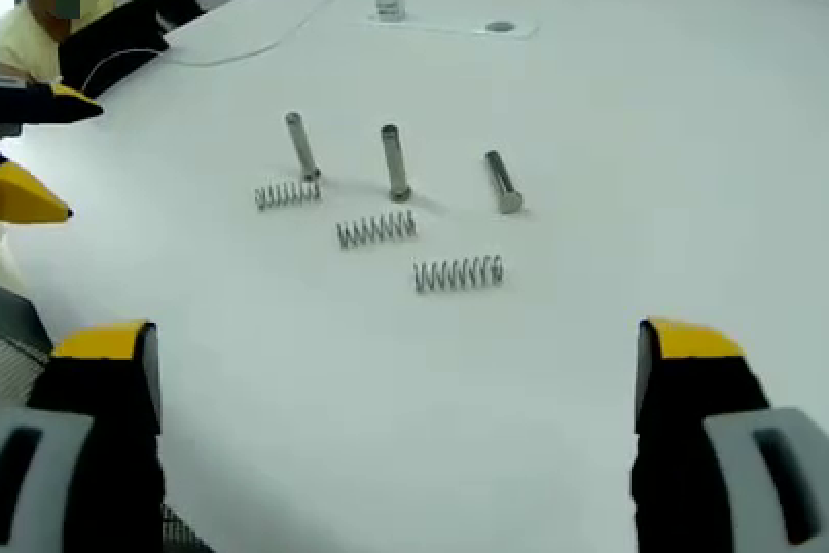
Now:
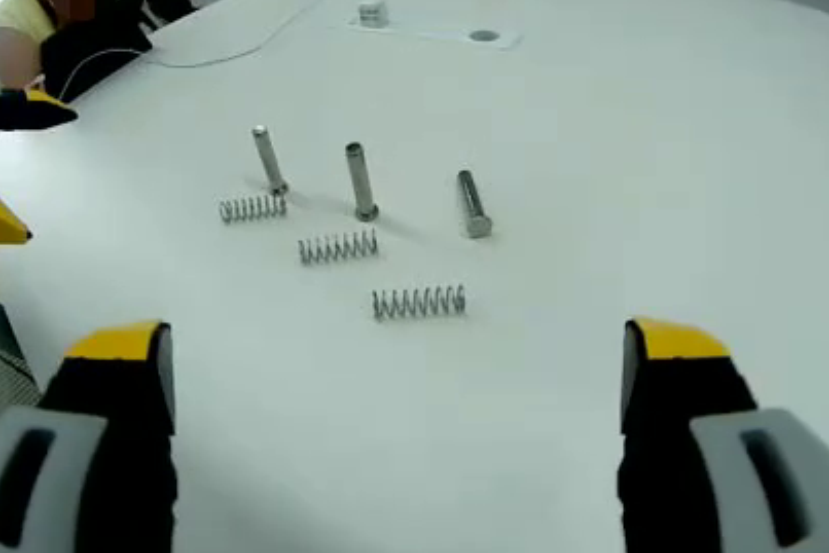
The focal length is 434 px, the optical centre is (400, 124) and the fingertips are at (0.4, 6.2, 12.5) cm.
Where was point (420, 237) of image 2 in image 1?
[454, 215]
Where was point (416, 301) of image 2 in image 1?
[456, 272]
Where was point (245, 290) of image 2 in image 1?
[283, 273]
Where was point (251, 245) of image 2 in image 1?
[287, 229]
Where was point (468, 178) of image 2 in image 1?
[496, 158]
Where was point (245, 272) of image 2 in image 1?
[281, 256]
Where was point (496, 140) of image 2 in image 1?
[520, 124]
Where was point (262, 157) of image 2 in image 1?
[295, 143]
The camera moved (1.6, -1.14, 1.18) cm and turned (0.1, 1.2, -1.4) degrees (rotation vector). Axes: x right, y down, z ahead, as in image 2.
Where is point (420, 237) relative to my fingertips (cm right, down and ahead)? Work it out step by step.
Same point in image 1: (454, 215)
Lens distortion: small
Corrected for the turn = (454, 215) rotated by (-0.1, -1.2, 1.4) degrees = (443, 217)
Disparity in x = 443 − 420 = 23 px
Pixels from centre = 443 − 400 = 43 px
Depth = (focal length × move right − pixels from centre × move ahead) ÷ disparity = (434 × 1.6 − 43 × 1.18) ÷ 23 = (694.4 − 50.74) ÷ 23 = 643.66 ÷ 23 = 28.0 cm
Right of the camera ≈ 1.3 cm
Down from the camera ≈ 7.5 cm
From the fingertips = (right, down, depth) − fingertips = (1.3, 7.5, 28.0) − (0.4, 6.2, 12.5) = (0.9, 1.3, 15.5) cm
Between the fingers? no
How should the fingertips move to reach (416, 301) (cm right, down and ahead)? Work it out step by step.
Same point in image 1: (456, 272)
Lens distortion: too large to triangulate
Estimated depth ≈ 22.8 cm
Right of the camera ≈ 0.9 cm
Down from the camera ≈ 9.9 cm
From the fingertips = (right, down, depth) − fingertips = (0.9, 9.9, 22.8) − (0.4, 6.2, 12.5) = (0.5, 3.7, 10.3) cm
Between the fingers? no
